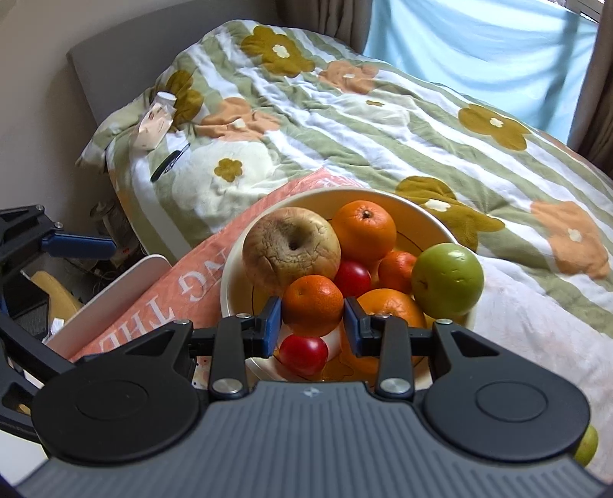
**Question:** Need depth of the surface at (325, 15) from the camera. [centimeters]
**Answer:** roughly 112.7 cm

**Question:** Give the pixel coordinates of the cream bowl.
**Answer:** (230, 291)

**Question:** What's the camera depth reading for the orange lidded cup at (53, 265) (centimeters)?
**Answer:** I don't see an orange lidded cup.

